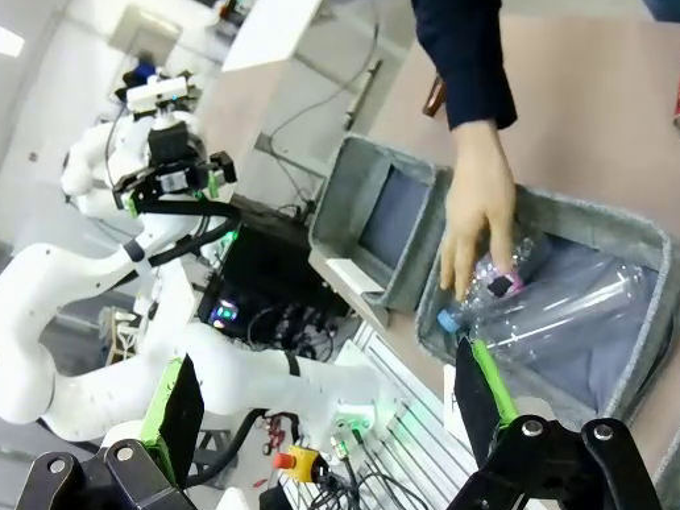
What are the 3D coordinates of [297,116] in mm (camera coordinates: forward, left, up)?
(2041, 185, 609)

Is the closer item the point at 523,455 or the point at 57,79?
the point at 523,455

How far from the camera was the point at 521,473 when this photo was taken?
0.287 ft

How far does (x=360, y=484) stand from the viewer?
80.7cm

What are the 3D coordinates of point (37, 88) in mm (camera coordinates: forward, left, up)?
(4399, 3381, 1870)

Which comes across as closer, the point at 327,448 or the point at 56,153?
the point at 327,448

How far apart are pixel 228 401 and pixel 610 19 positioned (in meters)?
0.813

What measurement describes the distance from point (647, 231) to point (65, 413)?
0.802 m

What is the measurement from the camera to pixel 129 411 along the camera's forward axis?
68.8cm

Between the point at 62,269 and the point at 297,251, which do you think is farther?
the point at 297,251

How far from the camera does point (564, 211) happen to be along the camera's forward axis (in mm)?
465

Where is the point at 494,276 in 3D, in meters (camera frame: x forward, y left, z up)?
(0.519, -0.174, -0.024)

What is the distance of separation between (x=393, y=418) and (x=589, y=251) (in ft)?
1.619

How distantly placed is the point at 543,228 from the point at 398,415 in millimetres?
456

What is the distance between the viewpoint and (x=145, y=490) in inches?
3.21

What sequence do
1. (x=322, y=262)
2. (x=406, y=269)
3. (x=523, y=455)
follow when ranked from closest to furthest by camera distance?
(x=523, y=455) → (x=406, y=269) → (x=322, y=262)

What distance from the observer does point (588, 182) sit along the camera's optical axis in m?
0.526

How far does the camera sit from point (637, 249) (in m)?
0.417

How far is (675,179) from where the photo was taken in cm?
43.0

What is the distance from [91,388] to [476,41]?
72.2cm

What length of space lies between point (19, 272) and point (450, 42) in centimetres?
68.3

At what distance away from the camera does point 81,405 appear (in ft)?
2.152

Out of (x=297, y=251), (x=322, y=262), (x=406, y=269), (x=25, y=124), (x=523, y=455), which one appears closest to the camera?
(x=523, y=455)
